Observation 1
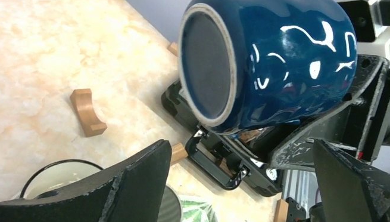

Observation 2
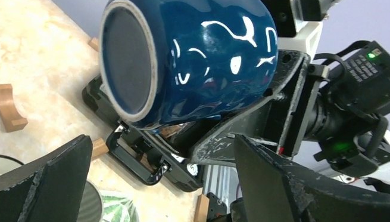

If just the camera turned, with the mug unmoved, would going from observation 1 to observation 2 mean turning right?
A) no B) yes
B)
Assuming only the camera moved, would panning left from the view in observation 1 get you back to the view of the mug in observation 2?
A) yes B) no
B)
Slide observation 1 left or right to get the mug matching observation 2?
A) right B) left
B)
